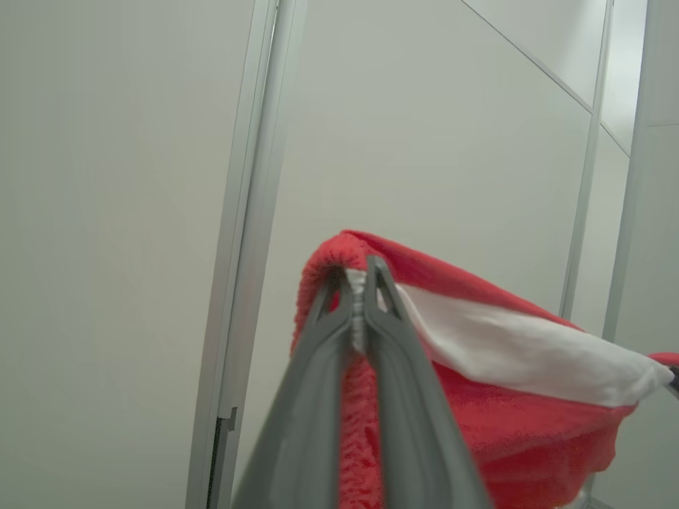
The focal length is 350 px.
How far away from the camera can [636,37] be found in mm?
982

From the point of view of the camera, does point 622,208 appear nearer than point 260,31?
No

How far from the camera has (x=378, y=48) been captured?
22.53 inches

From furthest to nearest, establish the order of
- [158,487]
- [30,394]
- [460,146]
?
[460,146]
[158,487]
[30,394]

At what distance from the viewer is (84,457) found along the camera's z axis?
1.343 feet

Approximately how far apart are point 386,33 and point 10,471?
2.536 ft

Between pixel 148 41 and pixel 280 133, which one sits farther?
pixel 280 133

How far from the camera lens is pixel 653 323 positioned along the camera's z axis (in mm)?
918

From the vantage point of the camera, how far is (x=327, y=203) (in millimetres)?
560

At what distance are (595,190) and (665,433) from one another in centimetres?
73.2

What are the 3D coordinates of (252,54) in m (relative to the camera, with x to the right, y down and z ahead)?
(-0.117, -0.271, 0.465)

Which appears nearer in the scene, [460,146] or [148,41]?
[148,41]

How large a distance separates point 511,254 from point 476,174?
25.2cm

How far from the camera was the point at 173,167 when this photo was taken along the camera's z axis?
430 mm

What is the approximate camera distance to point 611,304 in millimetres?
1010

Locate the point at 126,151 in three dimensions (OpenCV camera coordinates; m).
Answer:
(-0.240, -0.116, 0.401)

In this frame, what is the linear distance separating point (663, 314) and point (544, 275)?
350 millimetres

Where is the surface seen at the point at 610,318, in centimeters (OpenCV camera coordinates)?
(84.2, 20.1, 100.9)

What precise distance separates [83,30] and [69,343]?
13.21 inches

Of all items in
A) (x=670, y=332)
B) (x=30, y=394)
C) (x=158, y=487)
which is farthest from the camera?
(x=670, y=332)

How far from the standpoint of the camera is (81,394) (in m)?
0.402

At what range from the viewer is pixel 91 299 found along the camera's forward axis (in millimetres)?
397

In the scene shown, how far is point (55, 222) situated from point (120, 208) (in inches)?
2.39
